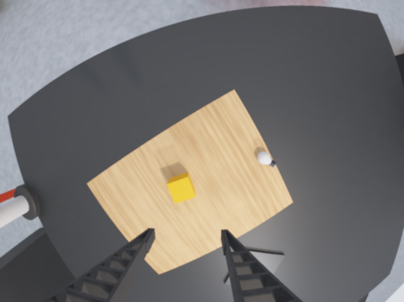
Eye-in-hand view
Give me the range from the camera to the surface at (275, 88). In millimeters, please. Number only.
Answer:
317
Give me the range from the camera to the bulb at (266, 159). In millimeters, please. Number only.
Answer:
308
Give me the range from the camera to the block at (181, 188). In millimeters, please. Number only.
Answer:
292
